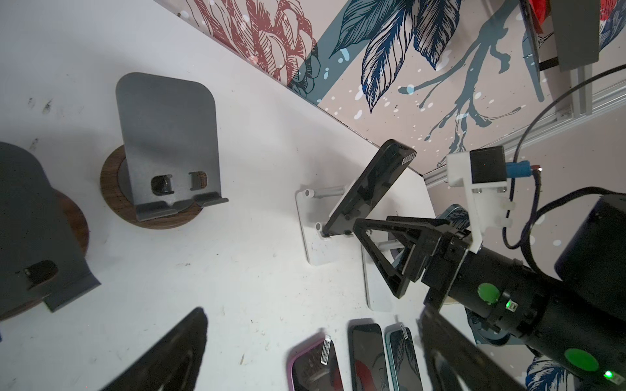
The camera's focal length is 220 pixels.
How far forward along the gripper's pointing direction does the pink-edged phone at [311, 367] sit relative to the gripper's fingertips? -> 3.1 in
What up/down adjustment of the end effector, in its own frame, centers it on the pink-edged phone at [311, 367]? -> down by 7.9 in
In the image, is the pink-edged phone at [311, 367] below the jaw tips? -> yes
